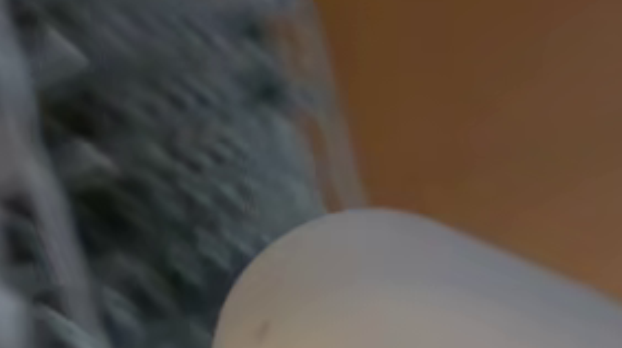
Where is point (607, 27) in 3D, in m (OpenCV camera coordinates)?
(0.297, -0.146, 0.823)

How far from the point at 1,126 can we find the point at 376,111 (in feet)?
2.12

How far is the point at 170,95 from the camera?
1.890 ft

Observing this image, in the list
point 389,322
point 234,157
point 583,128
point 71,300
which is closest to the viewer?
point 389,322

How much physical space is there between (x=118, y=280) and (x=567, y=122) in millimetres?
569

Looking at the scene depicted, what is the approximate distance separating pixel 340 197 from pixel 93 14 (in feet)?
1.10

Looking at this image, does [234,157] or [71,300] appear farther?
[234,157]

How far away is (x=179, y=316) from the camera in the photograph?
496 millimetres

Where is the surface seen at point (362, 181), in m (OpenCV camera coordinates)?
(0.058, 0.011, 0.897)

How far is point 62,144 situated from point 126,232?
0.07m

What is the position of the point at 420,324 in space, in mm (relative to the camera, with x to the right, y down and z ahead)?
(13, 19, 91)

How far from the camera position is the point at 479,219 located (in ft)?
2.85

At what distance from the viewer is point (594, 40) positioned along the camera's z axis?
0.83 metres

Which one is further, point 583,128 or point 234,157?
point 583,128

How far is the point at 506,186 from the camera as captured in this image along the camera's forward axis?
85.6cm

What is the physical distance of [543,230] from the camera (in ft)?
2.79

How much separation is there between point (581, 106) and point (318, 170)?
0.29m

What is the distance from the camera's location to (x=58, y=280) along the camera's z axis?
0.28m

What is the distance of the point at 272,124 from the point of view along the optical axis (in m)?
0.75

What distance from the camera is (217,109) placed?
0.65 m

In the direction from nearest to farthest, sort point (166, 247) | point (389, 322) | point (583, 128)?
point (389, 322)
point (166, 247)
point (583, 128)

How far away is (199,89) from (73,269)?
0.37 meters
